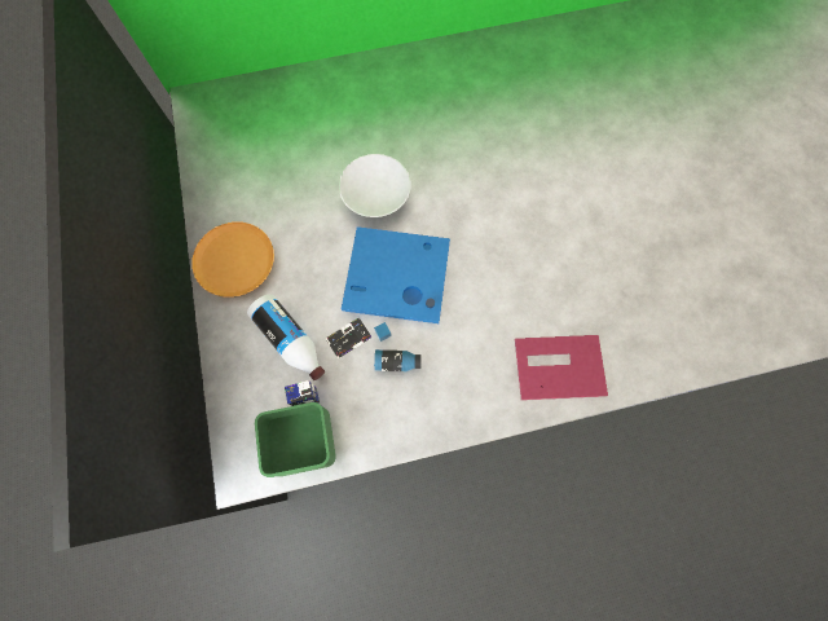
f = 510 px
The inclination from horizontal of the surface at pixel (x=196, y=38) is 90°.
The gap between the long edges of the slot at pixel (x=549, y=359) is 2.4 cm.
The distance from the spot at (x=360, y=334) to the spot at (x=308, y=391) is 18.1 cm.
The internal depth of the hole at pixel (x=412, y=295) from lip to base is 1.5 cm.
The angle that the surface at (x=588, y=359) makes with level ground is 0°.
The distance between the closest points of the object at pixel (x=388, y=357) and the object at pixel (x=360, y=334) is 3.6 cm.
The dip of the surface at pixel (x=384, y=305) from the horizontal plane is 0°.
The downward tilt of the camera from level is 72°.
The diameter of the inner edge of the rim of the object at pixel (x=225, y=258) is 17.9 cm.
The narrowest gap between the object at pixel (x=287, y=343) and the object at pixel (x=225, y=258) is 4.7 cm.
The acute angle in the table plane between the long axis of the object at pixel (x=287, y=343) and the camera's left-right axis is 49°.
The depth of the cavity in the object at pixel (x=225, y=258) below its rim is 1.2 cm.
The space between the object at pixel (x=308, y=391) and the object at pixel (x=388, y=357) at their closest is 12.6 cm.
